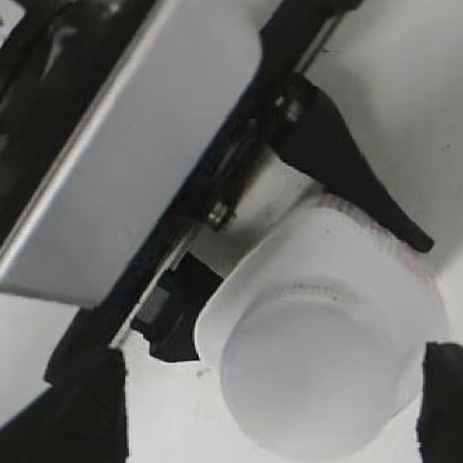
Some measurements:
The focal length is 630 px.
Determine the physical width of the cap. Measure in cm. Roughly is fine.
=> 4 centimeters
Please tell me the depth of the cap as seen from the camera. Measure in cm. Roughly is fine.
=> 13 centimeters
